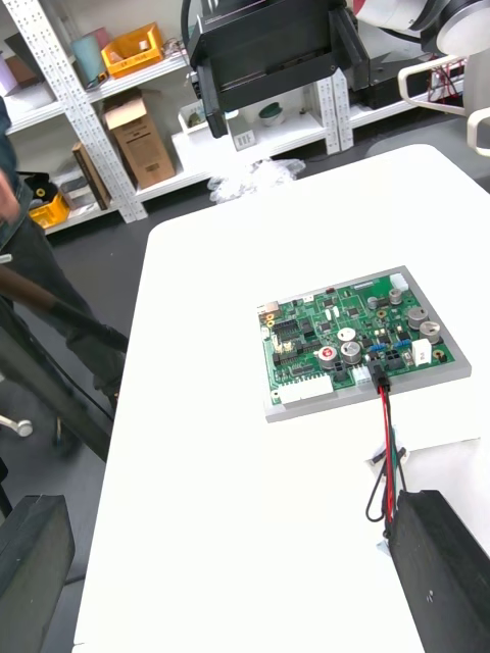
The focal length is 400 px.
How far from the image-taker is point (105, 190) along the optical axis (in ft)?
8.533

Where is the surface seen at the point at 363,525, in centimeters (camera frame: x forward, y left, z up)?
(43.6, -13.4, -22.1)

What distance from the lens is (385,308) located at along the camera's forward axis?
448 mm

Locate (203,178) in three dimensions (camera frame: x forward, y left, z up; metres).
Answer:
(2.542, 0.241, 0.937)

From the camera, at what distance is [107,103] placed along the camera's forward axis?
2.446m

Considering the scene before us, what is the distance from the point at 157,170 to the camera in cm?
256.3

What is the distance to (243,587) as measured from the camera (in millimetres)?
429

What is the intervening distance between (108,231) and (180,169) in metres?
0.636

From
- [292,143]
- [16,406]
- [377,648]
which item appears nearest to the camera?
[377,648]

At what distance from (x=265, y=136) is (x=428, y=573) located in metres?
2.869

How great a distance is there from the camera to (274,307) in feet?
1.596

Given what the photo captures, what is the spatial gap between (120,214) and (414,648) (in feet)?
9.493

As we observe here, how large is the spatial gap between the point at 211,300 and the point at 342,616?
55.1 centimetres

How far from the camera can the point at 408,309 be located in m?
0.437

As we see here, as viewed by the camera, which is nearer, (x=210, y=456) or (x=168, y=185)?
(x=210, y=456)

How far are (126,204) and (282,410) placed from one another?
2.525 meters

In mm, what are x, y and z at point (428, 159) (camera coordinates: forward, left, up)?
(944, -443, 394)

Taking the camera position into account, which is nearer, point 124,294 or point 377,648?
point 377,648

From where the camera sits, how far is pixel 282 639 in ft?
1.275

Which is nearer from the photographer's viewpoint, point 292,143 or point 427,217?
point 427,217

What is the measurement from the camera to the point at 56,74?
6.937 ft

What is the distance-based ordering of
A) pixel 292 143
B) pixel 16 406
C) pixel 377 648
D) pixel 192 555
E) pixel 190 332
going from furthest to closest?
pixel 292 143 → pixel 16 406 → pixel 190 332 → pixel 192 555 → pixel 377 648

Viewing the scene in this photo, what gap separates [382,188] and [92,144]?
2.039 meters
